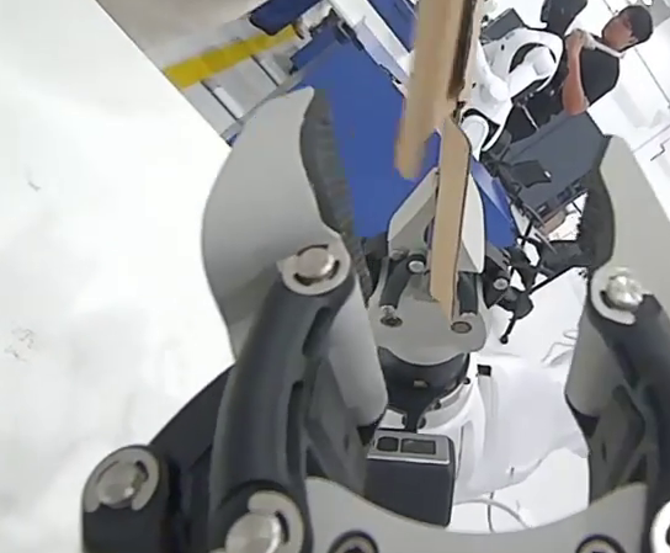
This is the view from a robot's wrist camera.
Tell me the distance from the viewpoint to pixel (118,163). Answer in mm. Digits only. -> 588
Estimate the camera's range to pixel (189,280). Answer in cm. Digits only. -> 57.6
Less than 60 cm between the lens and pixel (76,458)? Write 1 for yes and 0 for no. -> 1
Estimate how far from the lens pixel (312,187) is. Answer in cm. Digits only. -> 10.5
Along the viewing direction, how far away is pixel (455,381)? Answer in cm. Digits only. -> 37.3
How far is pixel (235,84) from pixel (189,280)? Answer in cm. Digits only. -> 238.0
